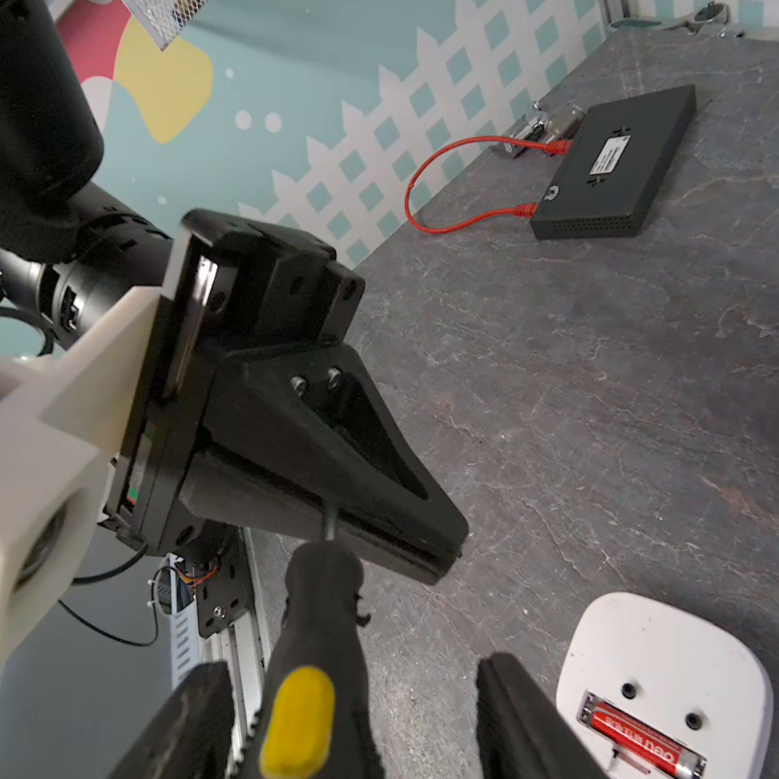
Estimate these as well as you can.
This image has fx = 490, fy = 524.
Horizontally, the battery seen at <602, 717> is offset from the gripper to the right.
